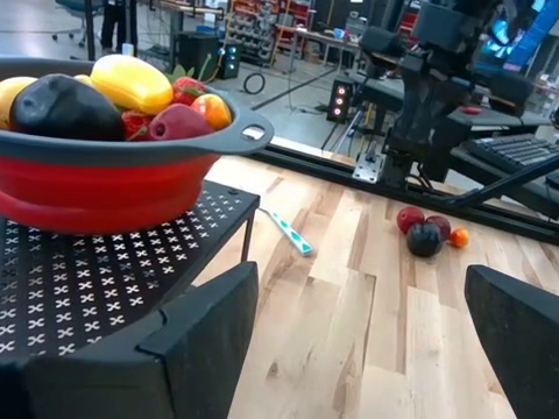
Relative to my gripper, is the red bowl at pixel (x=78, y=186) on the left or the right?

left

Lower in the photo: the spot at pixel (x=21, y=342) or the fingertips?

The spot at pixel (x=21, y=342) is lower in the photo.

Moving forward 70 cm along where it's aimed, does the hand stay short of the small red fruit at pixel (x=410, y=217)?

nope

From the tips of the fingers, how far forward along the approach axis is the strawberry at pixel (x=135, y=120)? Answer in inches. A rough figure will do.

6 in from the fingertips.

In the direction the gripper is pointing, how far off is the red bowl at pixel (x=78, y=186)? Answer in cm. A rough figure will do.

Still 9 cm.

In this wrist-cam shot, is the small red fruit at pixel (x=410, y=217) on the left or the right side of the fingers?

Hmm, right.

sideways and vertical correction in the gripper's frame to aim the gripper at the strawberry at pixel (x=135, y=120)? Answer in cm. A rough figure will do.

Aligning the claw with the strawberry at pixel (x=135, y=120) in the gripper frame takes 14 cm left and 3 cm up.

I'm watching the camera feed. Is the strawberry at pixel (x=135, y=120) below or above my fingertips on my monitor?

The strawberry at pixel (x=135, y=120) appears above the fingertips in the image.

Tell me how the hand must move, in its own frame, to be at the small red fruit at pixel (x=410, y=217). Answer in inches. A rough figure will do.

Go 4 in right, 5 in down and 15 in forward.

